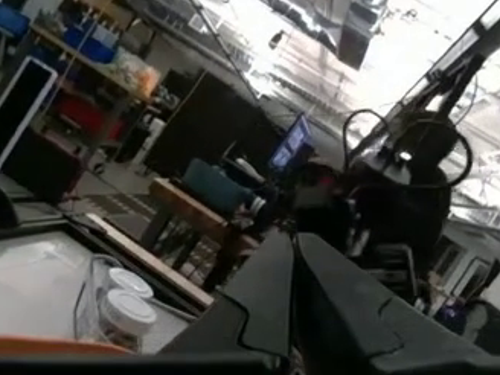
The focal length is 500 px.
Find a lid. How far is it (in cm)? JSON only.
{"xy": [130, 313], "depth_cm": 38.3}
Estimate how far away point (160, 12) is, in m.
4.922
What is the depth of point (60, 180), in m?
3.539
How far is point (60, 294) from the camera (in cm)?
58.7
